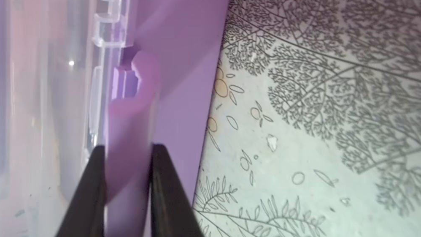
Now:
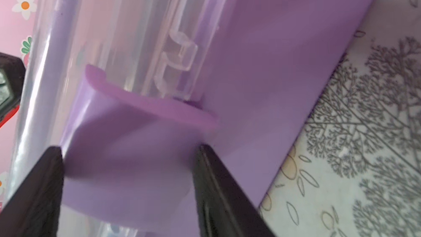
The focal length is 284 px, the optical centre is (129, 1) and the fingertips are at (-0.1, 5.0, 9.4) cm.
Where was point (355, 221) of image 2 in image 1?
[271, 103]
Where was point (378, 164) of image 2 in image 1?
[275, 53]
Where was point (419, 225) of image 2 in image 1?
[306, 82]
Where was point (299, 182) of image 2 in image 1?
[231, 96]
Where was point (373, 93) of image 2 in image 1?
[261, 4]
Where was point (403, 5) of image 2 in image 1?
out of view
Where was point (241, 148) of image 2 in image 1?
[179, 85]
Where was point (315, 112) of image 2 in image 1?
[228, 36]
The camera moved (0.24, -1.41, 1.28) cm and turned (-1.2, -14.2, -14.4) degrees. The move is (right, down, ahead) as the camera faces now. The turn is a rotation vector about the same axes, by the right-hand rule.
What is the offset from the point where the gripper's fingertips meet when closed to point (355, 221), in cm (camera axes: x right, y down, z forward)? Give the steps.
Match in image 1: (271, 103)
Lens distortion: small, but non-square pixels can throw off triangulation
Estimated depth ≈ 10.6 cm
Right of the camera ≈ 8.5 cm
Down from the camera ≈ 7.7 cm
Offset = (right, down, depth) - fingertips = (8.5, 7.7, 10.6) - (-0.1, 5.0, 9.4) = (8.6, 2.7, 1.2) cm
If I closed now, would that point be between the fingertips? no
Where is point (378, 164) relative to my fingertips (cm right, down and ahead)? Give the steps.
Match in image 1: (275, 53)
Lens distortion: small, but non-square pixels can throw off triangulation
Estimated depth ≈ 10.2 cm
Right of the camera ≈ 9.0 cm
Down from the camera ≈ 5.5 cm
Offset = (right, down, depth) - fingertips = (9.0, 5.5, 10.2) - (-0.1, 5.0, 9.4) = (9.1, 0.5, 0.8) cm
If I closed now, would that point be between the fingertips? no
